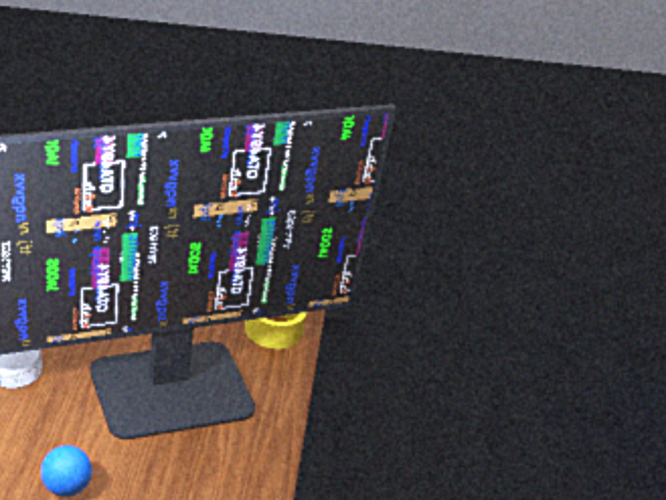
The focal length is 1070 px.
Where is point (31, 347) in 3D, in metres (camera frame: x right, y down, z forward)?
(-0.407, 0.131, 1.410)

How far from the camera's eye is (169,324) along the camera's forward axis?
148.4cm

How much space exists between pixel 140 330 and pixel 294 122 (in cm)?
36.7

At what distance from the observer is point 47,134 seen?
123.0 centimetres

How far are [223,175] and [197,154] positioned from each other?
0.168 ft

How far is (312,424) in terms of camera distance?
290.0cm

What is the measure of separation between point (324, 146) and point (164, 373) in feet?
1.378

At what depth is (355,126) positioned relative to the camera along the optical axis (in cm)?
140.6

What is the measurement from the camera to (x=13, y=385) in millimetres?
1510

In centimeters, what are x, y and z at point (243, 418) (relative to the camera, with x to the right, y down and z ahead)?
(-12.9, 24.3, 154.0)

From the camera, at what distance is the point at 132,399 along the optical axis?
1.527 meters

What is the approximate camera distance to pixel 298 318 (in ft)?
5.508

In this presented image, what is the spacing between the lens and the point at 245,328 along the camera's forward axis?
5.591ft
